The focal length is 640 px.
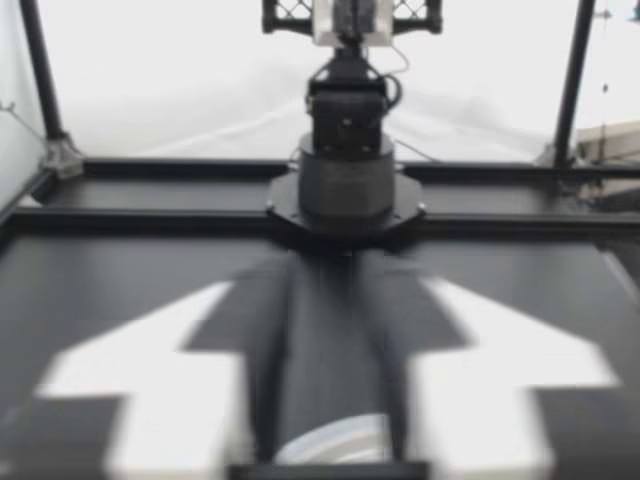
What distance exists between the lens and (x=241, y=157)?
39.97 inches

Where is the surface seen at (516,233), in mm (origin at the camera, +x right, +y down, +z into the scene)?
(216, -4, 783)

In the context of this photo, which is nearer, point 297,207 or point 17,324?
point 17,324

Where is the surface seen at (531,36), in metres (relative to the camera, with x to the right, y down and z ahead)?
(0.313, -0.328, 1.042)

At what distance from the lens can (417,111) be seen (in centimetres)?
115.9

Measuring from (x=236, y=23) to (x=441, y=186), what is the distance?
0.446 metres

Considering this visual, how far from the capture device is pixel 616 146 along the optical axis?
1016 mm

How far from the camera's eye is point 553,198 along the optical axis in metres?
0.869

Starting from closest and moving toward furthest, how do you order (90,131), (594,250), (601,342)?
(601,342)
(594,250)
(90,131)

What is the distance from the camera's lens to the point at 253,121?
113.6 cm

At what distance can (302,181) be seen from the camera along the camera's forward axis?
776mm

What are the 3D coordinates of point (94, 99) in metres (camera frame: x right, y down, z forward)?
(-0.392, -0.220, 1.017)

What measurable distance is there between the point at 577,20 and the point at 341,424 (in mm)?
640

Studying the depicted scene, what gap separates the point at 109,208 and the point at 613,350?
600 millimetres

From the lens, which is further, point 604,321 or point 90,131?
point 90,131

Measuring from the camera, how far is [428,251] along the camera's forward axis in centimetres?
74.4

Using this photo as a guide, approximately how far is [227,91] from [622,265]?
69.4cm

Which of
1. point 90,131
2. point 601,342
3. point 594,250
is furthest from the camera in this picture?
point 90,131

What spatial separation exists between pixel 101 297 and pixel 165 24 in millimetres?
532

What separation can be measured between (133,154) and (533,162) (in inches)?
25.49

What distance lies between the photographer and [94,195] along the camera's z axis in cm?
87.4

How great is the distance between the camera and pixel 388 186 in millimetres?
771

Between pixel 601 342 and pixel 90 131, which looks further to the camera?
pixel 90 131
